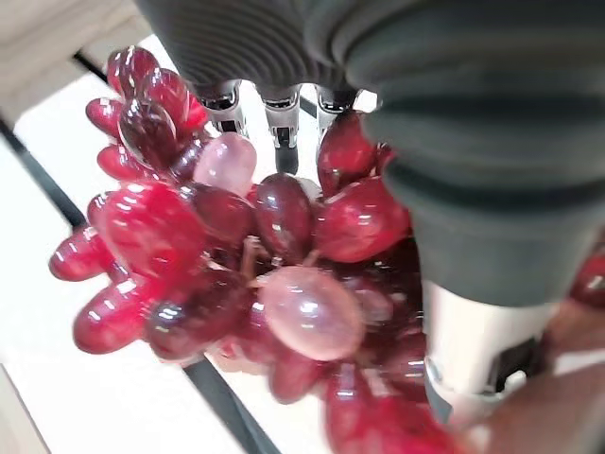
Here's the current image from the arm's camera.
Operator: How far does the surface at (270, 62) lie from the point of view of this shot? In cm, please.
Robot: 7.6 cm
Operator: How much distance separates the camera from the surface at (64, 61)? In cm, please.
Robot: 23.2 cm
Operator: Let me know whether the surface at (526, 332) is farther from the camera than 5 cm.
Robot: Yes
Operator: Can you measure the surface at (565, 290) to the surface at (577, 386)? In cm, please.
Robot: 4.4 cm
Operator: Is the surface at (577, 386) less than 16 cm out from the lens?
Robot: Yes
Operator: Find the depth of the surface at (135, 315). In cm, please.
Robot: 9.5 cm
